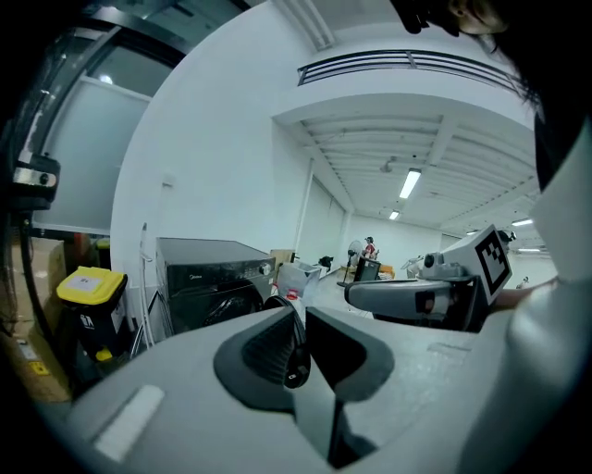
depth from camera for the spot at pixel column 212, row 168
approximately 1028 millimetres
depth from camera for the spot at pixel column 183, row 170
approximately 836 millimetres
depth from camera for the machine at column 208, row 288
approximately 500 millimetres
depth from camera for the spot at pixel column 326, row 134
approximately 1843 millimetres
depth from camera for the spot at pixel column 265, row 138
approximately 1398 millimetres
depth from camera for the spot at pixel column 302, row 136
approximately 1835 millimetres
